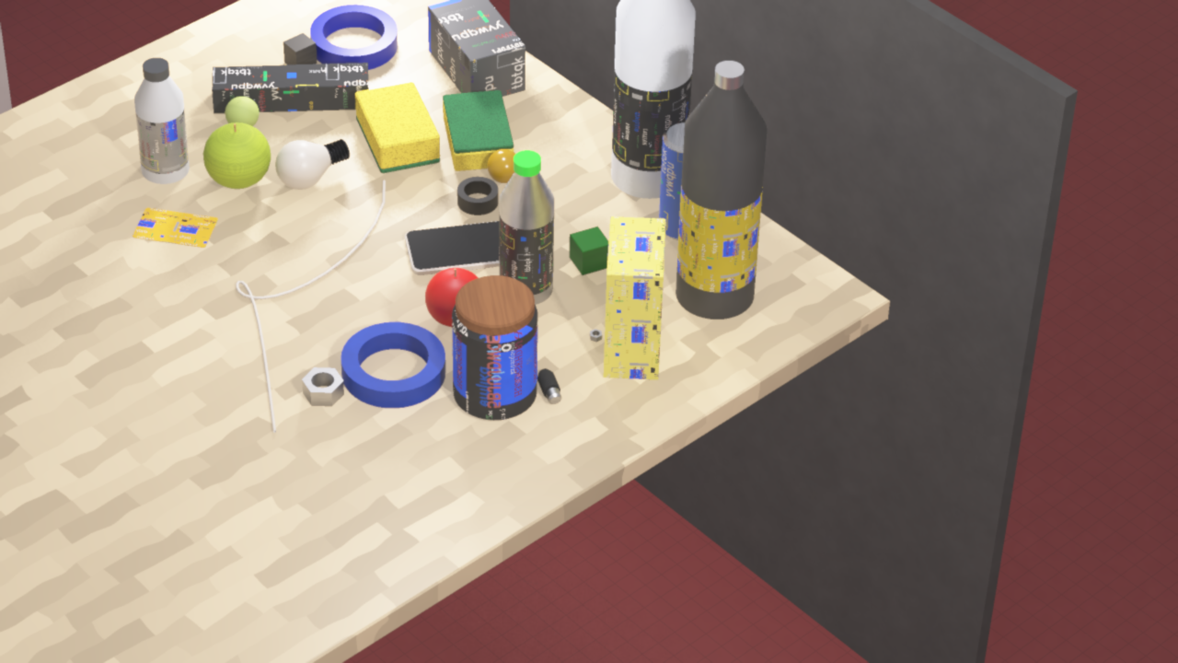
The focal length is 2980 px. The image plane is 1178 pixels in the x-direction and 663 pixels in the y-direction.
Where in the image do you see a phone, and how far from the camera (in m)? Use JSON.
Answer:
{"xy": [454, 248], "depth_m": 3.361}

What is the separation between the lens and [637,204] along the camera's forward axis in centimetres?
343.8

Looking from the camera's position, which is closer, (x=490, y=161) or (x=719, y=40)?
(x=490, y=161)

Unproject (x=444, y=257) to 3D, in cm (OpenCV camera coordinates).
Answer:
(-16.2, -8.3, 334.9)

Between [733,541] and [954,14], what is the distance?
1.421 meters

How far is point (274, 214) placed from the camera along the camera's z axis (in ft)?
11.194

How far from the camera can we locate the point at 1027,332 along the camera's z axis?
357.8 centimetres

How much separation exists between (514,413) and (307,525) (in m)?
0.262

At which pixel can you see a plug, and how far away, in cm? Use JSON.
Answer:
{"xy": [549, 386], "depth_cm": 317.9}

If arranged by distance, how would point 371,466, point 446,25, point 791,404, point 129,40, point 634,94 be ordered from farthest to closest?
point 129,40, point 791,404, point 446,25, point 634,94, point 371,466

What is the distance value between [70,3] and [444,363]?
7.608 ft

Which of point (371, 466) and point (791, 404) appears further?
point (791, 404)

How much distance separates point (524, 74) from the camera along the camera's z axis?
11.737 feet

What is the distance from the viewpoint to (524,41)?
13.537ft

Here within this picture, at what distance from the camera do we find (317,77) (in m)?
3.545

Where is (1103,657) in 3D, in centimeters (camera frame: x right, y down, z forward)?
(72.3, 45.7, 418.4)

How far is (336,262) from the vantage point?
3350 mm

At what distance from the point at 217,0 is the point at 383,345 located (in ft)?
7.226

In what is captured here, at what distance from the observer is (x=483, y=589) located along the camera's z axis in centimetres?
425.5
